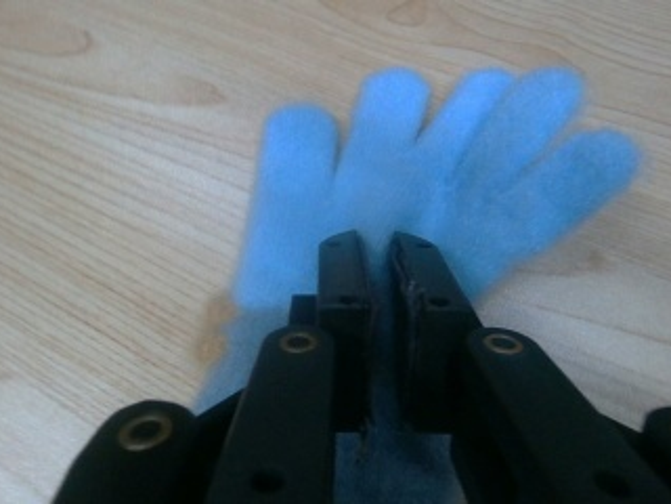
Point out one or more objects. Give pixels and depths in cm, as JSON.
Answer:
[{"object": "blue glove", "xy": [430, 166], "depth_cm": 11.1}]

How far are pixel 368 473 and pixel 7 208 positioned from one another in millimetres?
120

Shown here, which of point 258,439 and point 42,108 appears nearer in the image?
point 258,439

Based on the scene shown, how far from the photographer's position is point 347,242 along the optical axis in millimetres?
97

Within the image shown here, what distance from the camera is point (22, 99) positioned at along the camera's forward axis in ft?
0.46

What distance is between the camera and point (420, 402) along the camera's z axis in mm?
79

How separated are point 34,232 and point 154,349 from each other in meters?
0.05

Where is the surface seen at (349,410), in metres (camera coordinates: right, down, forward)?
(0.002, 0.027, 0.079)

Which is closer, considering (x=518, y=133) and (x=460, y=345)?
(x=460, y=345)

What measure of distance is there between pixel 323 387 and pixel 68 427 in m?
0.08

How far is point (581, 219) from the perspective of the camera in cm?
10.8

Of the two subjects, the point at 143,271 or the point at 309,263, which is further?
the point at 143,271

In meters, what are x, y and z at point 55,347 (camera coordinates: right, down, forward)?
(-0.070, 0.024, 0.112)

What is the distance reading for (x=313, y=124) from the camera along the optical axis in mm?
117

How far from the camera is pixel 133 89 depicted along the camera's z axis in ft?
0.46

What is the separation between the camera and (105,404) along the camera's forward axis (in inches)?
4.24

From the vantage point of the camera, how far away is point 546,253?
0.11 meters

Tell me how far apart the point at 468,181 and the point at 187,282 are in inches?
2.95
